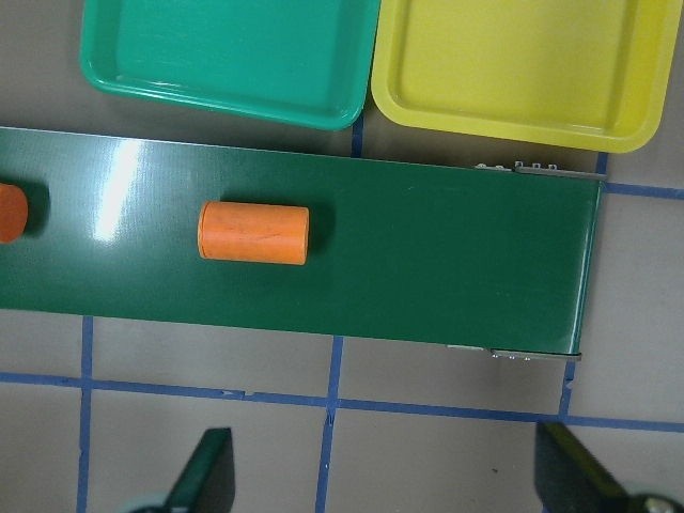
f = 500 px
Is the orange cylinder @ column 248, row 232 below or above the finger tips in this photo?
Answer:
Above
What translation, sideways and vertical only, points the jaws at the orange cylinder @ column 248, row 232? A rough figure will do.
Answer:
86 mm left / 51 mm up
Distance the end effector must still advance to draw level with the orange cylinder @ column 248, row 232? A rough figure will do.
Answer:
Approx. 226 mm
